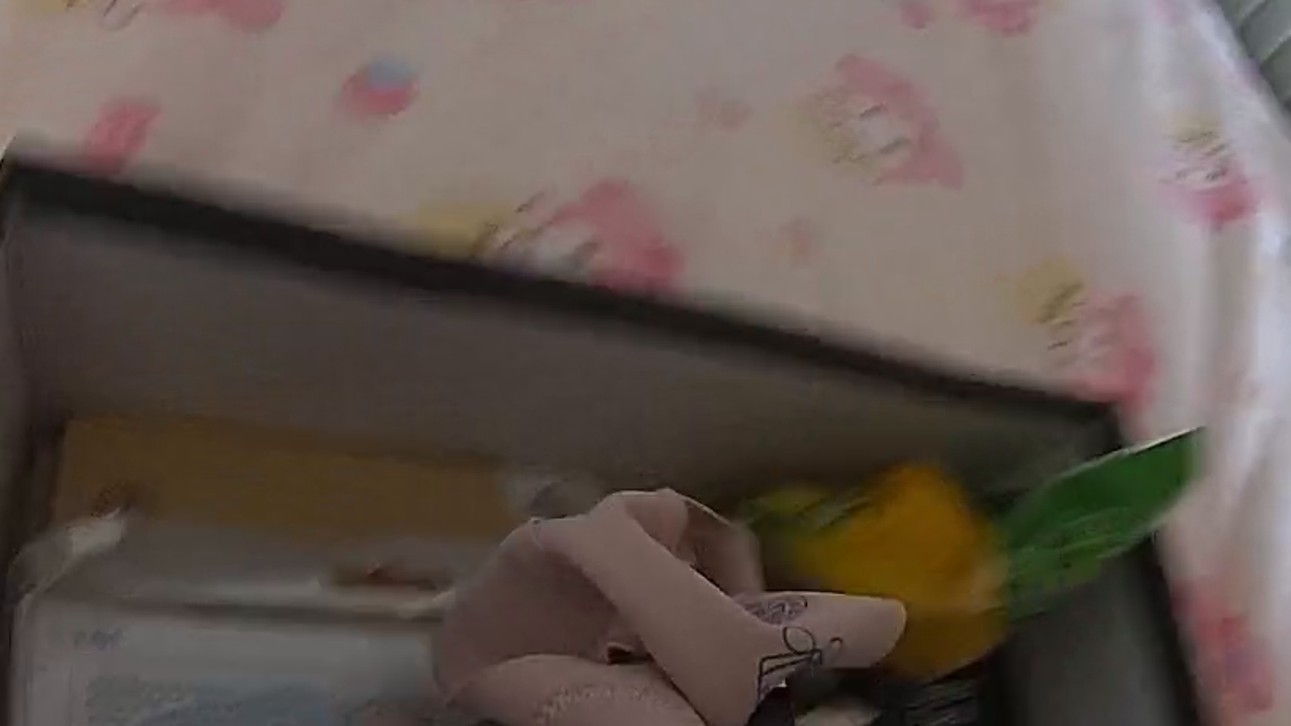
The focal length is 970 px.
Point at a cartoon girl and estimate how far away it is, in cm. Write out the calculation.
Location: (872, 115)
Edges: (831, 84), (951, 186)
Apparent size = √((951 - 831)² + (186 - 84)²) = 157 px
True size ≈ 7.3 cm
Distance = focal length × true size / apparent size = 970 × 7.3 / 157 = 45.1 cm
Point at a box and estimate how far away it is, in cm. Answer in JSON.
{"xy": [330, 335], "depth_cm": 18.1}
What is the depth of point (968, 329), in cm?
39.2
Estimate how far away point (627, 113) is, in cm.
34.3
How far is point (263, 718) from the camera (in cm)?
17.6
